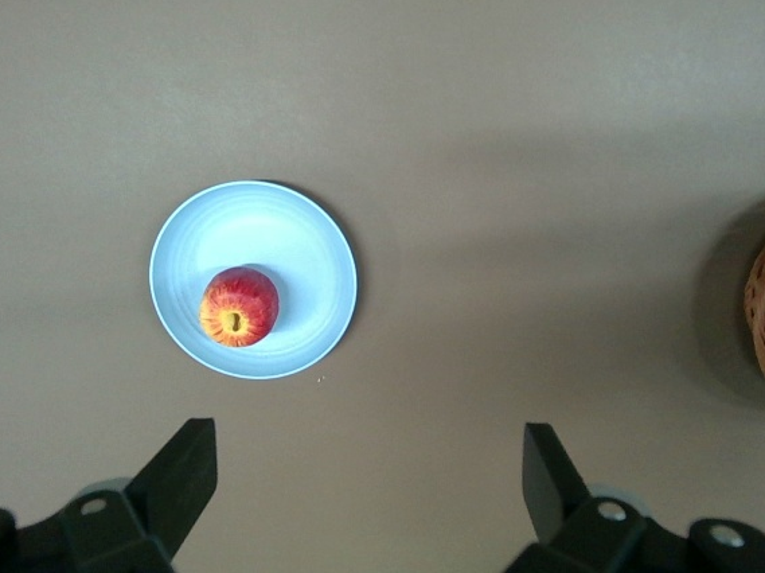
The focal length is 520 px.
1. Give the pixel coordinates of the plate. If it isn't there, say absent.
312,264
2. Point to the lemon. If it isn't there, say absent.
absent
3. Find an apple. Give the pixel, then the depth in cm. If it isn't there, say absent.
239,307, 46.2cm
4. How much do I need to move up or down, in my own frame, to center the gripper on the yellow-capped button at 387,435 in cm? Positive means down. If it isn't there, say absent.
absent
